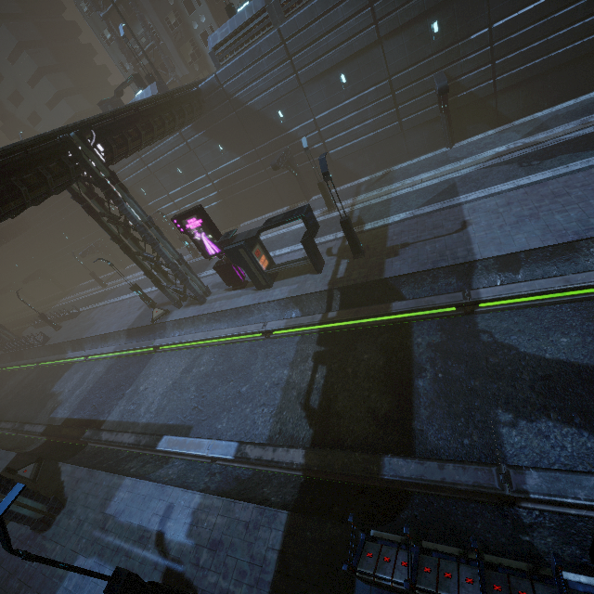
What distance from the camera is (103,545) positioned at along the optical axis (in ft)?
34.5

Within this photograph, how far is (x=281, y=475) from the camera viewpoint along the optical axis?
415 inches

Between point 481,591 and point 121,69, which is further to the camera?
point 121,69

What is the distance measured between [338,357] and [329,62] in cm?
2075

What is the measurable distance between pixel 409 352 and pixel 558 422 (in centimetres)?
479

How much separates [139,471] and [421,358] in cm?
1306

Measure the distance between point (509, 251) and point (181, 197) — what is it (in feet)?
101

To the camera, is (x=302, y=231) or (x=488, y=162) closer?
(x=488, y=162)

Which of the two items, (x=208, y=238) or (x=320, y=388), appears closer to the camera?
(x=320, y=388)

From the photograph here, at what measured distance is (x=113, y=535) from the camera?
34.8ft

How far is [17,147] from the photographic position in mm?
12984

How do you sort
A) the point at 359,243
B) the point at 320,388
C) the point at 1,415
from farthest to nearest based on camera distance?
the point at 1,415, the point at 359,243, the point at 320,388

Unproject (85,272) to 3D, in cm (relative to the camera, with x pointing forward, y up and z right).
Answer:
(4700, 389, -3341)

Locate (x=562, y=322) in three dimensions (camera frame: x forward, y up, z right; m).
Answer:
(10.09, -0.87, 9.03)

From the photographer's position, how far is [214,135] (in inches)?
1048

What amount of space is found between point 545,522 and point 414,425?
3627mm

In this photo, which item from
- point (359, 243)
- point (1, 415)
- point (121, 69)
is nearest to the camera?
point (359, 243)

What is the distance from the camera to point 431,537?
7008 mm

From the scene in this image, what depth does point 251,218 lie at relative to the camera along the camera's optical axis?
105 feet

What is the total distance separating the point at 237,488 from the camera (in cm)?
1054

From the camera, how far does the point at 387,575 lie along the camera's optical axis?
6094 millimetres

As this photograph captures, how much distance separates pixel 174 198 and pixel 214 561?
105 ft

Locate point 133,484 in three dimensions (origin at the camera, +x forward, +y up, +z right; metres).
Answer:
(11.95, -7.56, -6.59)
